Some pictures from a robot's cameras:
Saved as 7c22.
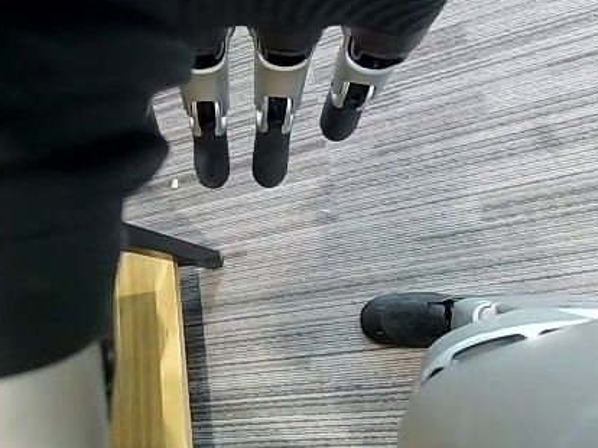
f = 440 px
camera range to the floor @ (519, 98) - 55.9 cm
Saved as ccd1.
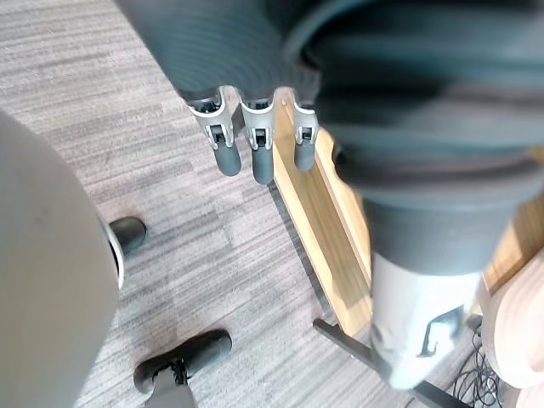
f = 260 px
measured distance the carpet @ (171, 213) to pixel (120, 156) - 14.3 cm
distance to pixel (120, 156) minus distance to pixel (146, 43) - 42.9 cm
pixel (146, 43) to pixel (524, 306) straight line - 29.9 cm
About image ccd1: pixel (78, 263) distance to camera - 14.5 cm
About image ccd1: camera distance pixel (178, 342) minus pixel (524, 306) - 31.8 cm
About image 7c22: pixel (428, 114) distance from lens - 58.5 cm
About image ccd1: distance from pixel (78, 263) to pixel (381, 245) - 16.3 cm
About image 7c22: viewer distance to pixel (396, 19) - 8.5 cm
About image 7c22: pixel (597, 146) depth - 53.0 cm
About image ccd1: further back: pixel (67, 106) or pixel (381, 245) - pixel (67, 106)
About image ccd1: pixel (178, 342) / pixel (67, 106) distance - 49.9 cm
